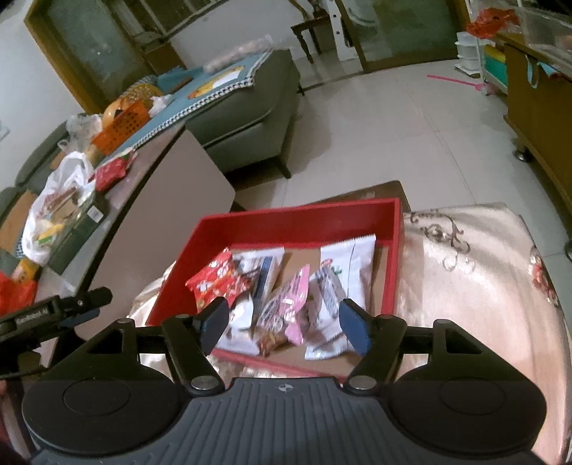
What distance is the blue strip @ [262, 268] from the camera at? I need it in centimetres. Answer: Roughly 33.5 centimetres.
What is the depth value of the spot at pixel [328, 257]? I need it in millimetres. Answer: Maybe 304 millimetres.
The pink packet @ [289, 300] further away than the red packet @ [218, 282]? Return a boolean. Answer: False
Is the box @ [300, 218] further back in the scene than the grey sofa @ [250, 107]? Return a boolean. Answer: False
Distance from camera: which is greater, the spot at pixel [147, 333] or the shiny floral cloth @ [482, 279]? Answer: The shiny floral cloth @ [482, 279], it's more distant.
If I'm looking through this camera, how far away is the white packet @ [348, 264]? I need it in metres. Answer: Its depth is about 0.279 metres.
